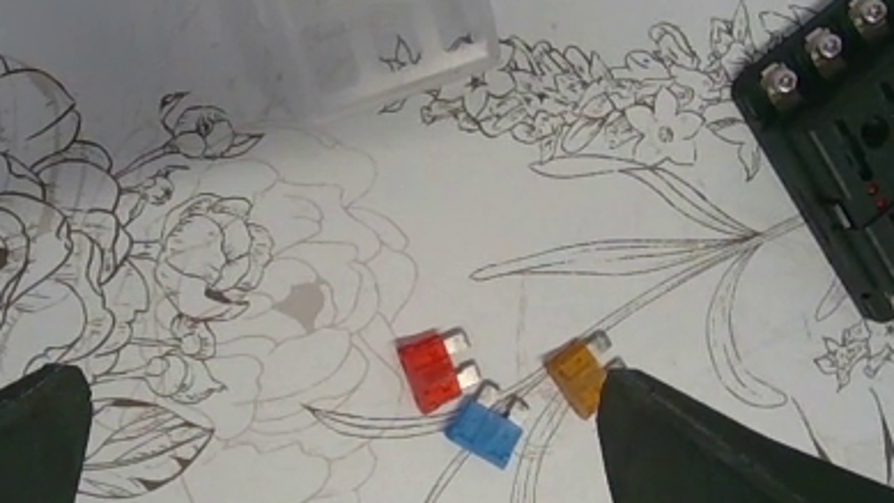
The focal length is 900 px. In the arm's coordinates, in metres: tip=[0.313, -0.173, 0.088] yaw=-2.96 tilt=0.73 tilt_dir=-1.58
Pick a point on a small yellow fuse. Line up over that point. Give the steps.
Small yellow fuse: at (575, 366)
Spot straight below the gripper: (273, 295)
Error right in the picture ~ 0.081 m
Error up in the picture ~ -0.022 m
Picture right, in the arm's axes = (cos(yaw), sin(yaw)) = (cos(-2.96), sin(-2.96)) = (-0.984, -0.181)
Picture up, in the arm's axes = (-sin(yaw), cos(yaw)) = (0.181, -0.984)
Move = error right * picture right + error up * picture up = 0.081 * (-0.984, -0.181) + (-0.022) * (0.181, -0.984) = (-0.084, 0.007) m
Goal = tip + move = (0.313, -0.173) + (-0.084, 0.007) = (0.229, -0.166) m
Length of the move = sqrt((-0.084)**2 + 0.007**2) = 0.084 m
Lined up already (within 0.02 m)? 0.084 >= 0.02, so no
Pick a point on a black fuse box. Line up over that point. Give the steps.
Black fuse box: at (892, 122)
Spot straight below the gripper: (273, 295)
Error right in the picture ~ 0.157 m
Error up in the picture ~ 0.043 m
Picture right, in the arm's axes = (cos(yaw), sin(yaw)) = (cos(-2.96), sin(-2.96)) = (-0.984, -0.181)
Picture up, in the arm's axes = (-sin(yaw), cos(yaw)) = (0.181, -0.984)
Move = error right * picture right + error up * picture up = 0.157 * (-0.984, -0.181) + 0.043 * (0.181, -0.984) = (-0.147, -0.071) m
Goal = tip + move = (0.313, -0.173) + (-0.147, -0.071) = (0.166, -0.244) m
Length of the move = sqrt((-0.147)**2 + (-0.071)**2) = 0.163 m
Lined up already (within 0.02 m)? 0.163 >= 0.02, so no
